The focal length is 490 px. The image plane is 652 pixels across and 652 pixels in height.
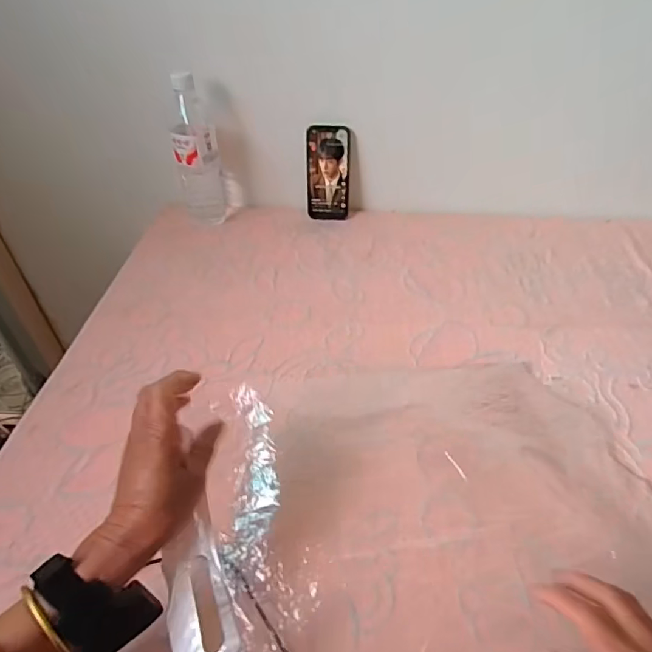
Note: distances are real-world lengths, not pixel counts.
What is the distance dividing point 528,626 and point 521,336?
377 millimetres

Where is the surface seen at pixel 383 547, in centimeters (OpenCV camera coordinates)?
(5.4, 20.8, 42.7)

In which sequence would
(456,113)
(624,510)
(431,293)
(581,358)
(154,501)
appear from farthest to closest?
1. (456,113)
2. (431,293)
3. (581,358)
4. (624,510)
5. (154,501)

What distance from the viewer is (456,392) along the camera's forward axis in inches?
21.77

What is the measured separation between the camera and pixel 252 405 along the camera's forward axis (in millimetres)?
406

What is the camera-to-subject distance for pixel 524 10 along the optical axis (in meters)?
0.92

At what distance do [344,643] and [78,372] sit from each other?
445 mm

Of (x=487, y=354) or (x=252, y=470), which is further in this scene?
(x=487, y=354)

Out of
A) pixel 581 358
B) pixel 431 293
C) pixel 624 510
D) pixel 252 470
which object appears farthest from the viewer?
pixel 431 293

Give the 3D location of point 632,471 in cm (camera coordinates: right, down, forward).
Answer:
(32.0, 15.3, 48.0)

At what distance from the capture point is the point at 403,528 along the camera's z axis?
441 mm

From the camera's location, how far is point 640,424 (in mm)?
529

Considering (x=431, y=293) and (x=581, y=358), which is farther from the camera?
(x=431, y=293)

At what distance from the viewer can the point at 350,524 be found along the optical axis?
445mm

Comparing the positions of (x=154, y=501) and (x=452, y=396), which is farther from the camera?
(x=452, y=396)

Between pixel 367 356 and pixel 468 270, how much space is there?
0.26 metres

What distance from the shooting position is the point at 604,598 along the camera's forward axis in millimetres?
319

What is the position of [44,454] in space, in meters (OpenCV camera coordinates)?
(-0.299, 0.140, 0.514)

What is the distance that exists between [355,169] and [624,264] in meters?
0.46

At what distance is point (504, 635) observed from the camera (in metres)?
0.36

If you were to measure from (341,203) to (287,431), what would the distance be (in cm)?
49.5

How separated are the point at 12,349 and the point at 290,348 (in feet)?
3.38

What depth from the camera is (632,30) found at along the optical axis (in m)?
0.85
